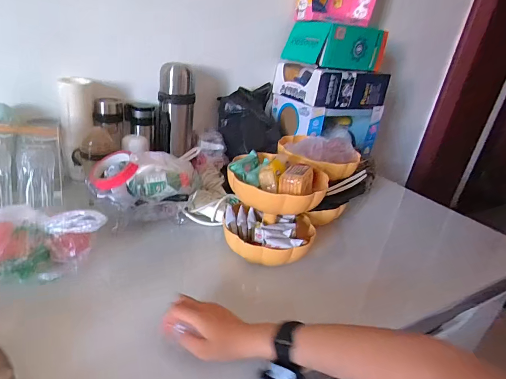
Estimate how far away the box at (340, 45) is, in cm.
94.3
